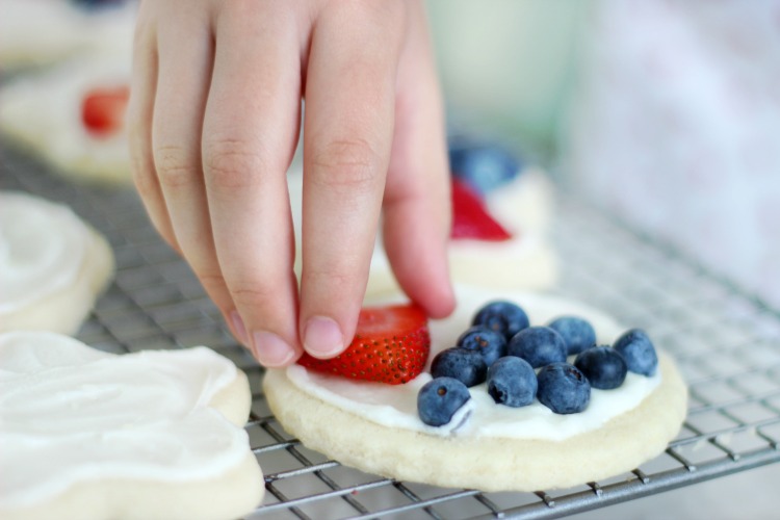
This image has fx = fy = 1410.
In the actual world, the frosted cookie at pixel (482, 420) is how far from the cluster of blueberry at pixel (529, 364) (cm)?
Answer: Around 1.8 centimetres, point to point.
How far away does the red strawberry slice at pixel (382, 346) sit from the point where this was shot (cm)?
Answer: I'd estimate 28.7 centimetres.
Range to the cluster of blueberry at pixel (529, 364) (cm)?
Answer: Depth: 28.9 centimetres.
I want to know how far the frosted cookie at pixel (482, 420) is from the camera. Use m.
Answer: Roughly 0.279 metres from the viewpoint.
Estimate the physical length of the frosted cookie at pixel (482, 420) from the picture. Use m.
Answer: Probably 0.081 metres.
